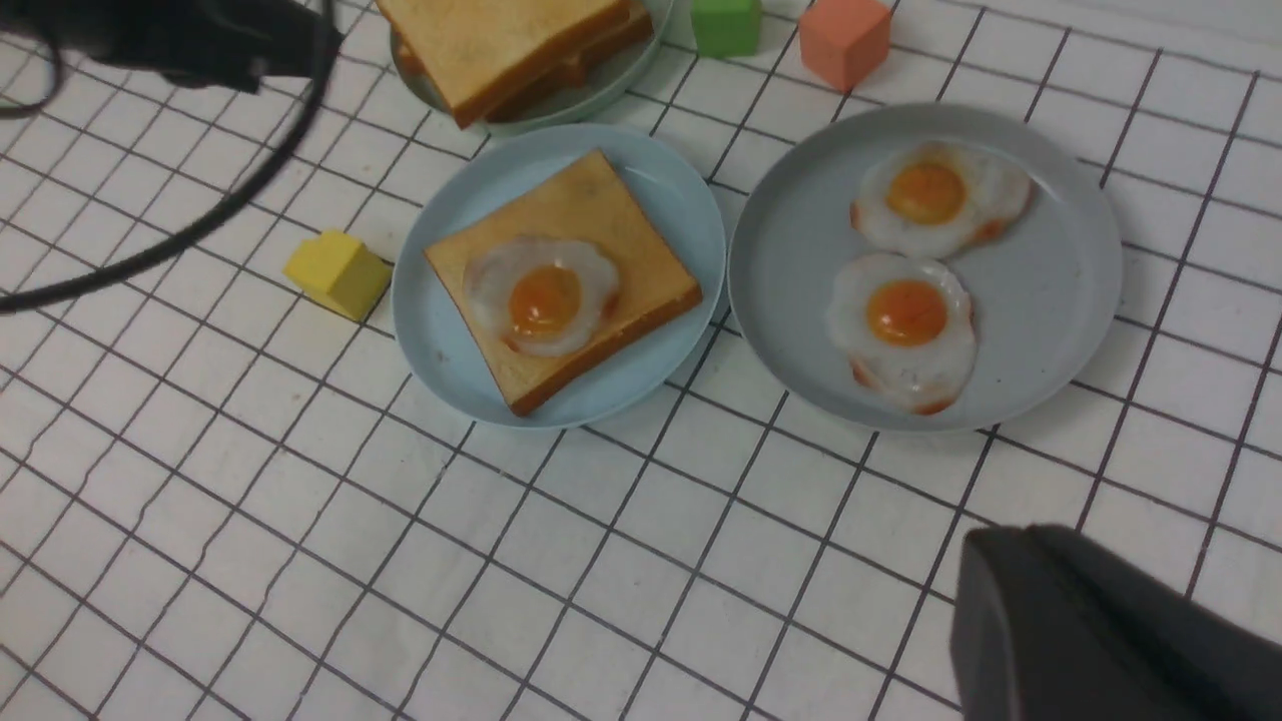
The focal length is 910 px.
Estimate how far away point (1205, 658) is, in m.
0.08
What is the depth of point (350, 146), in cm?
57.8
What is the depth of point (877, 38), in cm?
49.9
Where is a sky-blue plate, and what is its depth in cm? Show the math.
Pixel: (665, 183)
Edge pixels: (444, 400), (676, 153)
Apparent span = √((676 - 444)² + (400 - 153)²) = 339 px
Actual span ≈ 18.5 cm
Depth = focal length · actual span / apparent span = 910 · 18.5 / 339 = 49.7 cm
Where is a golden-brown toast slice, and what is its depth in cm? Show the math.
Pixel: (581, 208)
Edge pixels: (473, 334), (648, 221)
Apparent span = √((648 - 473)² + (334 - 221)²) = 208 px
Actual span ≈ 11.1 cm
Depth = focal length · actual span / apparent span = 910 · 11.1 / 208 = 48.6 cm
